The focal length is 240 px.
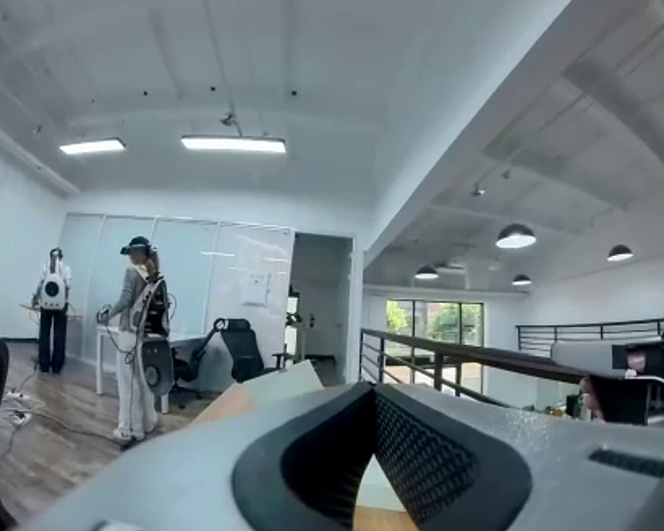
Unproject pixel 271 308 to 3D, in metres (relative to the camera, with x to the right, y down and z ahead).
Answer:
(-0.829, 0.579, 3.285)

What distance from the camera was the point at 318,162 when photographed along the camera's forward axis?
3788 mm

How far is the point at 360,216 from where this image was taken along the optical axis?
3.642m

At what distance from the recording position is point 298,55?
2.107 m

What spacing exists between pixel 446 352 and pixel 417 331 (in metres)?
5.413

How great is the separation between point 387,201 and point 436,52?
5.215ft

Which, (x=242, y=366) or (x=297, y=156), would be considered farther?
(x=297, y=156)

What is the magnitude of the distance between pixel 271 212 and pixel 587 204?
5.932 m

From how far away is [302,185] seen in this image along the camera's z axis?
12.062 feet

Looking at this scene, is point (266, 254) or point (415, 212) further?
point (266, 254)

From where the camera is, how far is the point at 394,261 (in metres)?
6.318

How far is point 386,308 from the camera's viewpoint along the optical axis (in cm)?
634.3

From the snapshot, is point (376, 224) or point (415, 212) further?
point (376, 224)

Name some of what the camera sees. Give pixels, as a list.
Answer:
- folder (378, 486)

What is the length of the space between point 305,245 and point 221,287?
3150 mm

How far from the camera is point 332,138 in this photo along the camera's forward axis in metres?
3.221

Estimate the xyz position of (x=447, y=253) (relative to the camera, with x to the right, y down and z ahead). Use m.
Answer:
(3.201, -0.342, 6.228)

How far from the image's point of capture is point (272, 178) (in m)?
3.659
